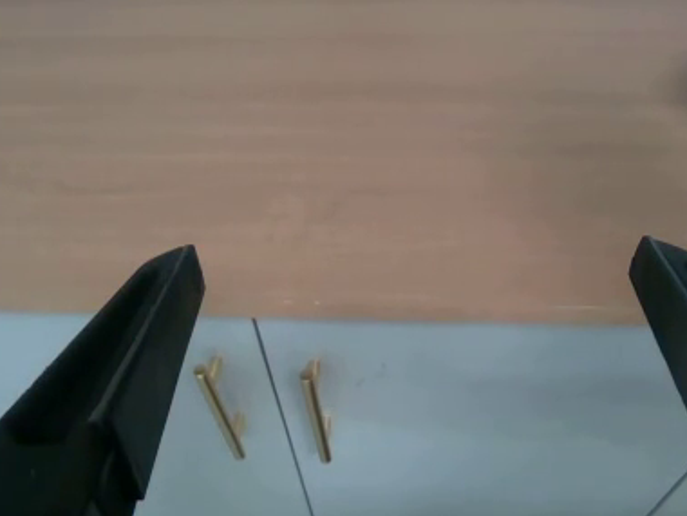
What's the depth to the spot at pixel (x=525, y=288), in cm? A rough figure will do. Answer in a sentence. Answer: The camera is 38 cm from the spot at pixel (x=525, y=288).
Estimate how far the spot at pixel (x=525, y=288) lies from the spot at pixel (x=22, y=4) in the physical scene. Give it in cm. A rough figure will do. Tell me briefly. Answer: Straight line: 68 cm.
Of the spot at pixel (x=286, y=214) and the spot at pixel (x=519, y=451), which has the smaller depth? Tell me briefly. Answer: Looks like the spot at pixel (x=286, y=214).
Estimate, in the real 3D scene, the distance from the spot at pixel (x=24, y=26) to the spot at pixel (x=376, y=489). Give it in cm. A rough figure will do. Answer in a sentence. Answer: It's about 67 cm.
